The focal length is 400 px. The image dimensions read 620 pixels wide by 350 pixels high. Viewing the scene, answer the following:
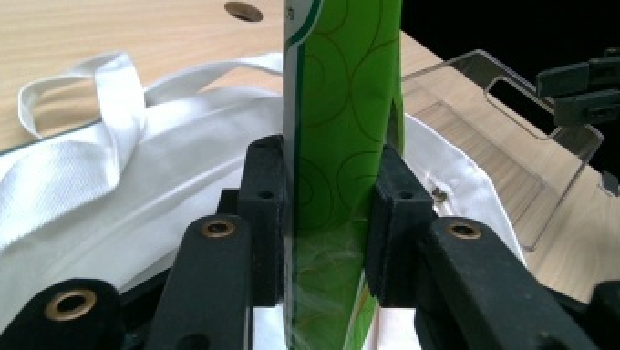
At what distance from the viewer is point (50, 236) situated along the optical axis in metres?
0.14

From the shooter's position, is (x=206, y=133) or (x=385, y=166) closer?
(x=385, y=166)

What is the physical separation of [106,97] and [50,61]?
176mm

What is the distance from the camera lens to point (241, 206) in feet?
0.27

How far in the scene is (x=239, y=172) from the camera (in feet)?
0.73

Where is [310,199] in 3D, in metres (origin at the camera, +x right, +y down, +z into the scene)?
(0.000, 0.006, 0.089)

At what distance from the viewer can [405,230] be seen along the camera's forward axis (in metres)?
0.08

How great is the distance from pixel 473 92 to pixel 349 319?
44.9 cm

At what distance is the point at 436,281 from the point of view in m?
0.08

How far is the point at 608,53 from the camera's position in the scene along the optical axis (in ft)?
1.14

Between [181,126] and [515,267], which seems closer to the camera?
[515,267]

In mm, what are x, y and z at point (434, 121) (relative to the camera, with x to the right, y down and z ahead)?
(146, -63, 469)

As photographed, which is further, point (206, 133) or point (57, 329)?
point (206, 133)

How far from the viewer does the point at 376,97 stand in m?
0.08

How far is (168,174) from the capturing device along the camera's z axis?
0.19 metres

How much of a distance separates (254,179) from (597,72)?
36.6cm

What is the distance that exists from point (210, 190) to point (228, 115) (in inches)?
1.63

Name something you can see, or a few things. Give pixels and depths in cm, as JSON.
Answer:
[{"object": "packet", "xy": [343, 135], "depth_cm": 8.3}]
